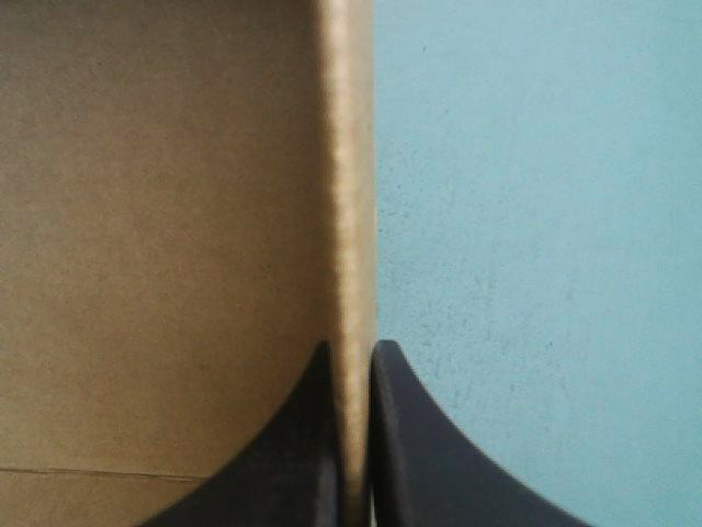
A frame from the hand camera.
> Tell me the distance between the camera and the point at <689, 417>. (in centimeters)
40 centimeters
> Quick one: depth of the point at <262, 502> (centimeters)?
6 centimeters
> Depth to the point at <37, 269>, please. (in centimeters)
17 centimeters
